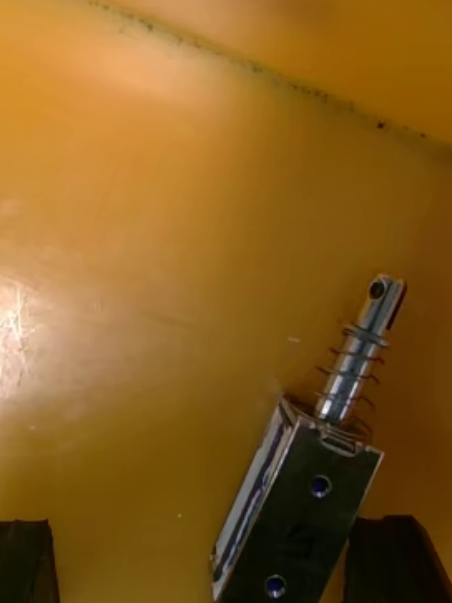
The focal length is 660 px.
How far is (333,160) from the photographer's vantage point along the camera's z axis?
0.105 m

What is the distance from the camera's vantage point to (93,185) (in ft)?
0.341

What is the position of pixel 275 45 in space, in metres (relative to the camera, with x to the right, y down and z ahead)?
(0.007, -0.037, 0.090)

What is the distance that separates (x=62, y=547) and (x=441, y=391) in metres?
0.067

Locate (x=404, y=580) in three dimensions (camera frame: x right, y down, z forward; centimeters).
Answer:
(2.3, 3.6, 9.1)

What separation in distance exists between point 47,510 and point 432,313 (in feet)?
0.232

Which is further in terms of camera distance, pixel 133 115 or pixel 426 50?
pixel 133 115

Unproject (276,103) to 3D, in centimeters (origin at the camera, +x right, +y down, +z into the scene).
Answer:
(0.8, -3.2, 10.3)

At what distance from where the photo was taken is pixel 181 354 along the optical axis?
0.107m

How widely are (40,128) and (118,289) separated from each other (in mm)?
29

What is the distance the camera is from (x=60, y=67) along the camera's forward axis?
3.99 inches

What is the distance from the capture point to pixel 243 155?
0.341ft

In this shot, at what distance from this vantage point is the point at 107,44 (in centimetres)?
10.1

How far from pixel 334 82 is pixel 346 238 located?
0.025 metres

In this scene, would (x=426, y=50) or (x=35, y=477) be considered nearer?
(x=426, y=50)

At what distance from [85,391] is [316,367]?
0.038 metres

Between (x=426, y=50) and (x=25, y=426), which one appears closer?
(x=426, y=50)

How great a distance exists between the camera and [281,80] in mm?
103

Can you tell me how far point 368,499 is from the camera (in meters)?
0.111

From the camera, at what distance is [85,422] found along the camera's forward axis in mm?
108

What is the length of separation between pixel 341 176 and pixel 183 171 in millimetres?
26
